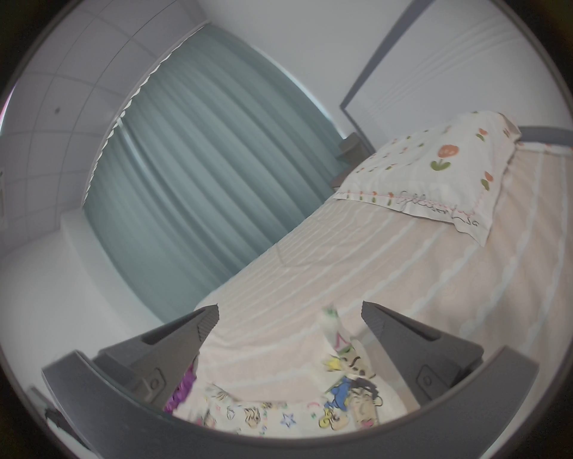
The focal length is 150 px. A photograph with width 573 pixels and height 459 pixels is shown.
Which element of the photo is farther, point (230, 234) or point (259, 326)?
point (230, 234)

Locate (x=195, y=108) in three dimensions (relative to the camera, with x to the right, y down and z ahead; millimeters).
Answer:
(-852, -1131, 1069)

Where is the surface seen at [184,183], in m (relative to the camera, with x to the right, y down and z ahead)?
(-0.957, -0.435, 1.258)

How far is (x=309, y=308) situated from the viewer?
326 mm

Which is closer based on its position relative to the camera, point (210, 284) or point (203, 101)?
point (203, 101)

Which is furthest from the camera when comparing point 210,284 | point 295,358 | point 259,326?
point 210,284

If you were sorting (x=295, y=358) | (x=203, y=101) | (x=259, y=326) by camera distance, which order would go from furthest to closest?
(x=203, y=101)
(x=259, y=326)
(x=295, y=358)

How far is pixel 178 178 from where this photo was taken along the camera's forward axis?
4.081ft

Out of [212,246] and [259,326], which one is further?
[212,246]

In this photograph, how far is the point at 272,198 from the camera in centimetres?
130.4

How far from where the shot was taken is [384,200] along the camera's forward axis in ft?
1.338

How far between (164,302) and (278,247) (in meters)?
1.998

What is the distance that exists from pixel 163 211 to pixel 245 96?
1.365m

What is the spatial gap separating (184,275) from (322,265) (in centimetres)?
170.6

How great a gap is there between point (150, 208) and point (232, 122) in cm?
122.8

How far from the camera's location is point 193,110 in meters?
1.073

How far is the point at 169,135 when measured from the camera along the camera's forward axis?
112.9 cm

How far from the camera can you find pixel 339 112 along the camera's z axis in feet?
3.031

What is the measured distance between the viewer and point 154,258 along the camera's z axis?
146.6cm

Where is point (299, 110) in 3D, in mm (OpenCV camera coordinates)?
(113, -1029, 1122)

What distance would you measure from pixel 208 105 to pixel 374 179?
1521mm

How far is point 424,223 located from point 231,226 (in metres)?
1.362

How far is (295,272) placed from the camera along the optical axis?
52.0 cm
